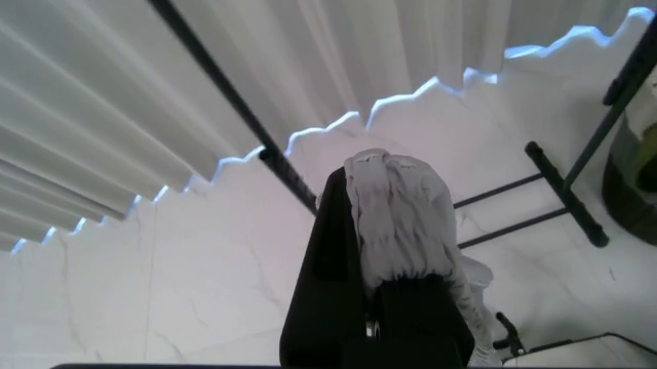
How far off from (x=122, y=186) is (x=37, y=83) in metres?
0.581

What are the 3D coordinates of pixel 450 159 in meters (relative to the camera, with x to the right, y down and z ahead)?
(0.467, -0.103, 1.284)

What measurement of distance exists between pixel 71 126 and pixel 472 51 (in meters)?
1.559

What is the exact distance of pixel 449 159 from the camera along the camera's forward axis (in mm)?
1286

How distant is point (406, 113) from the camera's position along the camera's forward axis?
144.2cm

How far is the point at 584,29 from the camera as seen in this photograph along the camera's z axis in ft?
4.398

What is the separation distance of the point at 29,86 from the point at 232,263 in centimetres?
91.8

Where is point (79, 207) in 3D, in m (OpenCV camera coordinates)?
(-1.207, 0.104, 1.568)

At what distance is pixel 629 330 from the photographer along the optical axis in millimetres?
899

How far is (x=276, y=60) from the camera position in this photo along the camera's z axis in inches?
48.43

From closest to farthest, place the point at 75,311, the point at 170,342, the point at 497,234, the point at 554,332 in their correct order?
the point at 554,332 < the point at 497,234 < the point at 170,342 < the point at 75,311

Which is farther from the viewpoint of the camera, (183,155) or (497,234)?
(183,155)

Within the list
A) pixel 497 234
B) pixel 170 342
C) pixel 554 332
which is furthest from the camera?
pixel 170 342

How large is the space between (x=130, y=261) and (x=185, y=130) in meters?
0.680

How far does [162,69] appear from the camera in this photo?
1133 mm

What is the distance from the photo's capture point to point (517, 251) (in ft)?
3.508

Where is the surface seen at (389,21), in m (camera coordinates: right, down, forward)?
(0.211, -0.584, 1.162)

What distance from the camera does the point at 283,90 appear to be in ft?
4.454

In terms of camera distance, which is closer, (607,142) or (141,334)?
(607,142)

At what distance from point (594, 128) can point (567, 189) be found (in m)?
0.303

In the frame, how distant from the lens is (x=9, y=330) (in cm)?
155.4

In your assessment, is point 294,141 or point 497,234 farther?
point 294,141

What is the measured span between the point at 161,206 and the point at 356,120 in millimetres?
1042
